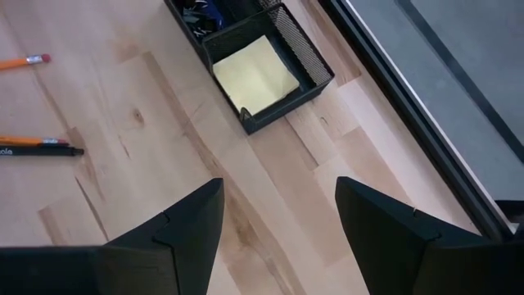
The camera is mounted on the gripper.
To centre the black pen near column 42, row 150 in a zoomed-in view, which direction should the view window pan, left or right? Left
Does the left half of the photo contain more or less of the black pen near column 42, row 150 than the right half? More
